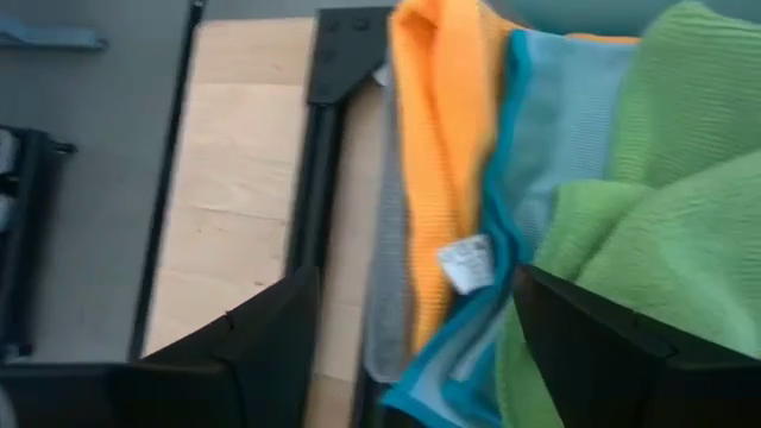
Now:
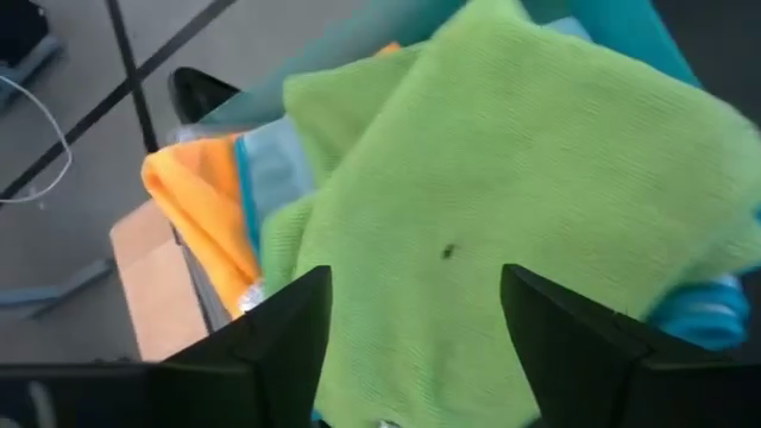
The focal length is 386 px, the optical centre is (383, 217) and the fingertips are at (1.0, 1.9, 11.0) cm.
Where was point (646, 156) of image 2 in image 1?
out of view
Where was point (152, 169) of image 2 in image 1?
[434, 8]
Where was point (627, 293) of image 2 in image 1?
out of view
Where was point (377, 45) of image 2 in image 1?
out of view
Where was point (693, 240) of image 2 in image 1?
out of view
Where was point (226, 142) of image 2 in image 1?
[499, 25]
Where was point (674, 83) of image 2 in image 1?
out of view
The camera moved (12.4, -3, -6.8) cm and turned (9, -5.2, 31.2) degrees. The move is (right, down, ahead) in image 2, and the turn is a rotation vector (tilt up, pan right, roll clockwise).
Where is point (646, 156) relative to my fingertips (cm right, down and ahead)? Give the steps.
In image 1: out of view, so can't triangulate
Depth: about 13.4 cm
Right of the camera = (x - centre x) * depth / focal length = (646 - 383) * 13.4 / 386 = 9.1 cm
Down from the camera = (y - centre y) * depth / focal length = (156 - 217) * 13.4 / 386 = -2.1 cm
From the fingertips = (right, down, depth) - fingertips = (9.1, -2.1, 13.4) - (1.0, 1.9, 11.0) = (8.1, -4.0, 2.4) cm
Between the fingers? no
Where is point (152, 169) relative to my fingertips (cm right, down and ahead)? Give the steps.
In image 1: (434, 8)
Lens distortion: small
Without the rotation = (434, 8) rotated by (-9, 5.2, -31.2) degrees = (370, 72)
Shift in x = 370 - 152 = 218 px
Pixels from centre = 370 - 383 = -13 px
Depth = (focal length * move right - pixels from centre * move ahead) / shift = (386 * 12.4 - (-13) * (-6.8)) / 218 = (4786.4 - 88.4) / 218 = 4698 / 218 = 21.6 cm
Right of the camera: about -13.1 cm
Down from the camera: about -2.7 cm
From the fingertips = (right, down, depth) - fingertips = (-13.1, -2.7, 21.6) - (1.0, 1.9, 11.0) = (-14.1, -4.6, 10.6) cm
Between the fingers? no
